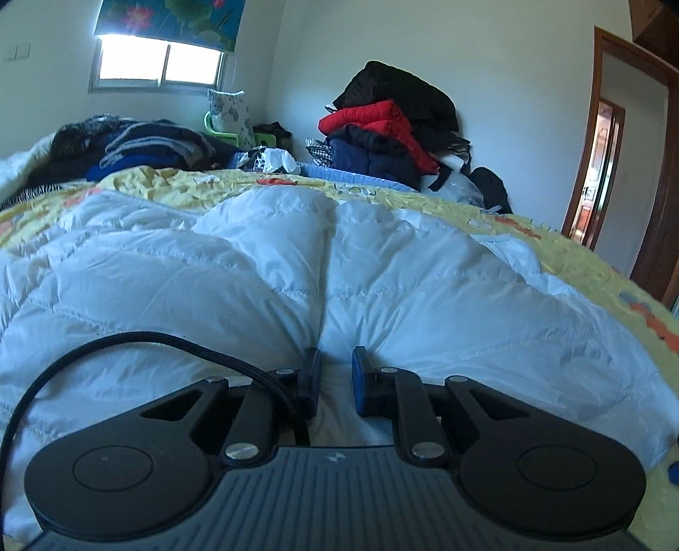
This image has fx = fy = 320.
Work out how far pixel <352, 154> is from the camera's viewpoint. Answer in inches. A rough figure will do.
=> 61 in
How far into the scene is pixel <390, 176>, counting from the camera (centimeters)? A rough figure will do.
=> 156 cm
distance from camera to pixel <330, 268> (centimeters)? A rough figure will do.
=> 16 cm
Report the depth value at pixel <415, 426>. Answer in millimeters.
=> 69 mm
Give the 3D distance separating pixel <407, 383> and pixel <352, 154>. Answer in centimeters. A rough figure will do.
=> 160 cm
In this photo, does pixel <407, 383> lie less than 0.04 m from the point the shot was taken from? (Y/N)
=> N
